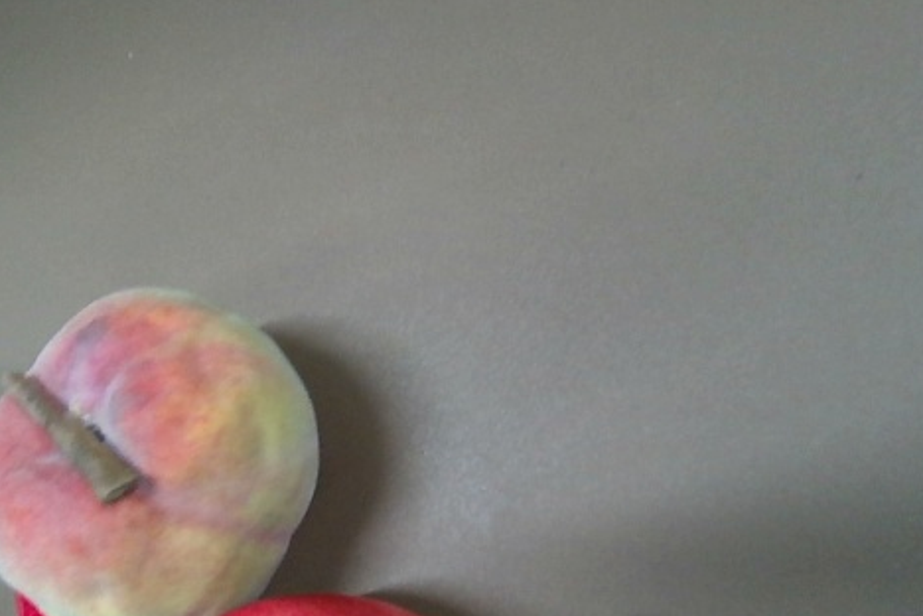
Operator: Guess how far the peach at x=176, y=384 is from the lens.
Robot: ~153 millimetres
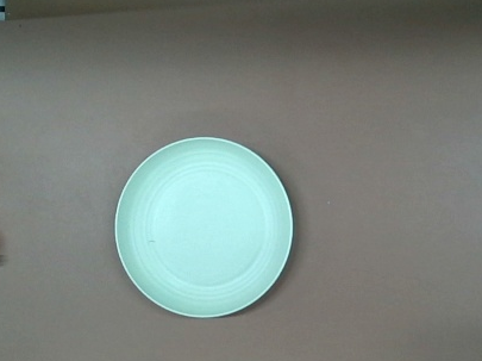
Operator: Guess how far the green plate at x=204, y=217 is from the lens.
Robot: ~599 millimetres
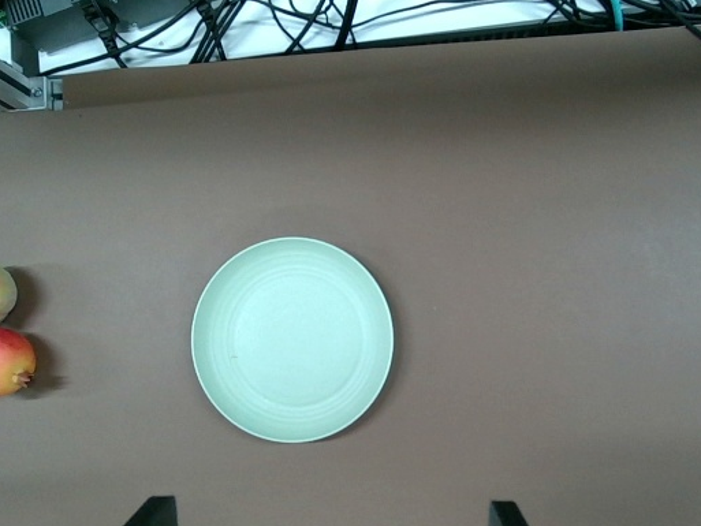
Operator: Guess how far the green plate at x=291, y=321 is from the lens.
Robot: ~602 millimetres
